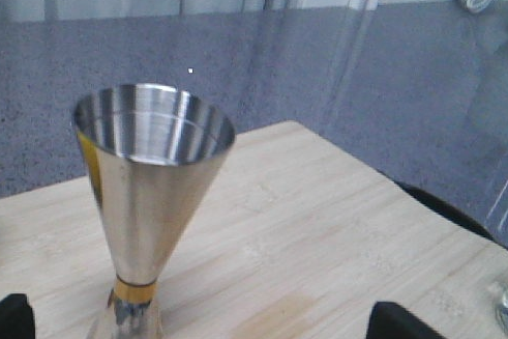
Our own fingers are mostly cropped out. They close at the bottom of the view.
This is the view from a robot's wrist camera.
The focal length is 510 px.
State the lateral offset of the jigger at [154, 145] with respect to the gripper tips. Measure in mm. Estimate: 15 mm left.
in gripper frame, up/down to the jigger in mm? A correction of 27 mm up.
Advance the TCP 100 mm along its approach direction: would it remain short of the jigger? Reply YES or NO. NO
